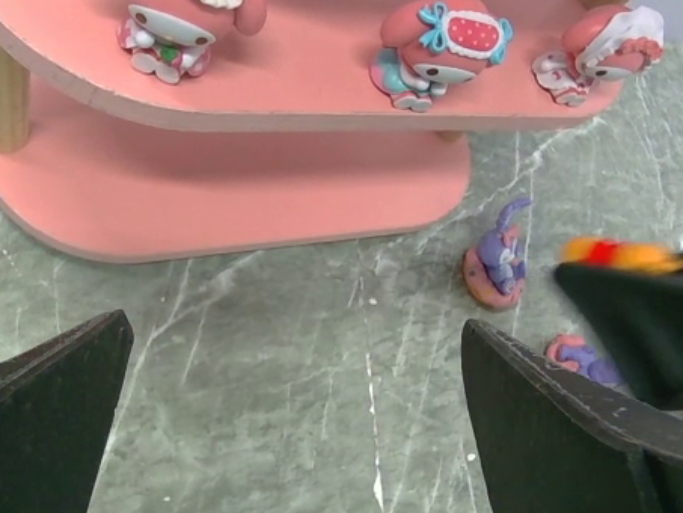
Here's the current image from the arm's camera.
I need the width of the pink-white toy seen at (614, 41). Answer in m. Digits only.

0.038

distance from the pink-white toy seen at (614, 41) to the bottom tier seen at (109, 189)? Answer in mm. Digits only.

303

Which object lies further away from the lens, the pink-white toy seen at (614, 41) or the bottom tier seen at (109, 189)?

bottom tier

